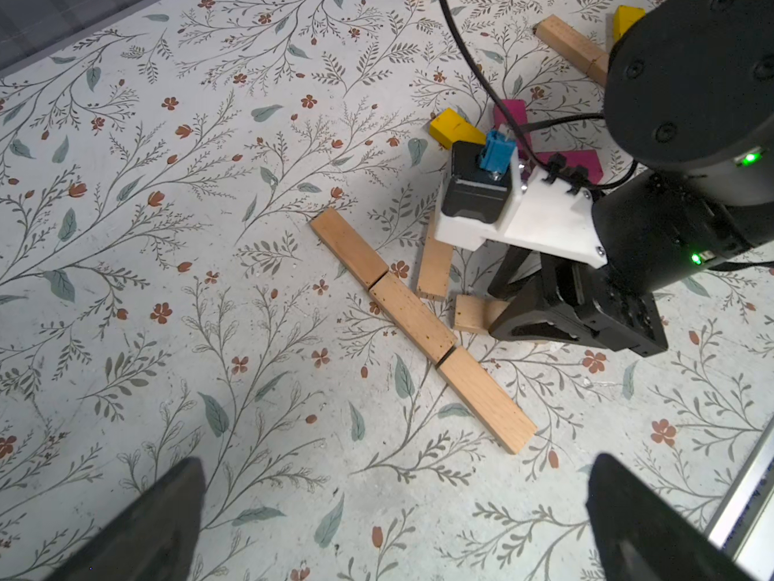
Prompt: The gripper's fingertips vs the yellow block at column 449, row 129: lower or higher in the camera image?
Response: Lower

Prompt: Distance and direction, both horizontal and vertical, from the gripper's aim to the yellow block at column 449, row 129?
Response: Right 2.1 inches and up 0.8 inches

